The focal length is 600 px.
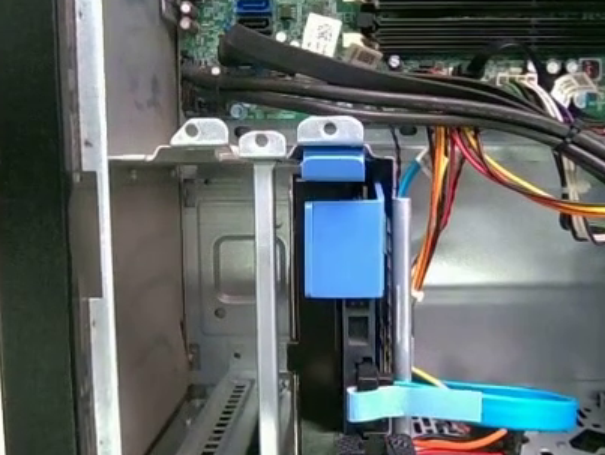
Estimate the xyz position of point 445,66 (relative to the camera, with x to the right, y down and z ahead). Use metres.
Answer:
(0.069, -0.077, 0.282)

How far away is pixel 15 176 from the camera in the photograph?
0.474 ft

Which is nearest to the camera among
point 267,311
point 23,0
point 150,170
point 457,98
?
point 23,0

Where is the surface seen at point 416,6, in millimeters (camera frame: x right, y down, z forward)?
(54, -105, 278)

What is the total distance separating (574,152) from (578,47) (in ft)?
0.257

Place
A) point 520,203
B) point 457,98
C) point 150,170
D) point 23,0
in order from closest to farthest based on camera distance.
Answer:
point 23,0 → point 457,98 → point 150,170 → point 520,203

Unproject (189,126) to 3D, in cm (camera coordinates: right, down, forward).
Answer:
(-3.0, -2.7, 16.0)

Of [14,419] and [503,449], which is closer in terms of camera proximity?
[14,419]

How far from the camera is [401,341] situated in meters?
0.167

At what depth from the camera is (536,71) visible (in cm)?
27.0

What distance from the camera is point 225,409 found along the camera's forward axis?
0.276 m

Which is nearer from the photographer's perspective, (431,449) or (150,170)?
(431,449)

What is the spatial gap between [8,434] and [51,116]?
0.260 feet

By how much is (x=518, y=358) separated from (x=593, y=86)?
0.481 feet

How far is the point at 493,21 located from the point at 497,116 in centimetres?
7.6

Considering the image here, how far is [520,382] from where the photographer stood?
317 mm

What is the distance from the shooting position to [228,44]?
23.6 centimetres

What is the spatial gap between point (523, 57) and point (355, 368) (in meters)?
0.186

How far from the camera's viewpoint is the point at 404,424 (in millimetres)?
165

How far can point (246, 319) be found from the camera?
1.056 feet

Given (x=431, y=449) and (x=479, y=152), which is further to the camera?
(x=479, y=152)

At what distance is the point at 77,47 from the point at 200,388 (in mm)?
218

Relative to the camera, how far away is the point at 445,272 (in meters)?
0.314
